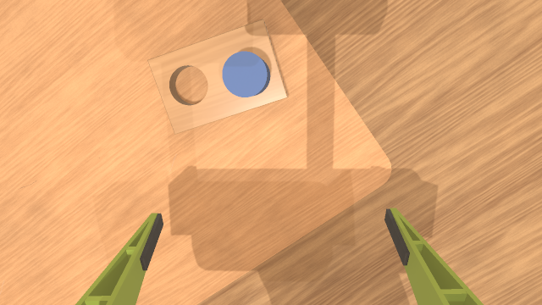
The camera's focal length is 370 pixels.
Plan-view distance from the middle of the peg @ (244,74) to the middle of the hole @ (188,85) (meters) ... 0.037 m
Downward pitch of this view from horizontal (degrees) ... 79°
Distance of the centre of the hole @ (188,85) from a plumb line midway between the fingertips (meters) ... 0.081 m
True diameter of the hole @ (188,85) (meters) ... 0.023 m
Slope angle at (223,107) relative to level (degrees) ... 0°
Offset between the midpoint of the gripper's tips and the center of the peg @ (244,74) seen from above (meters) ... 0.069 m
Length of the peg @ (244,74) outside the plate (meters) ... 0.026 m
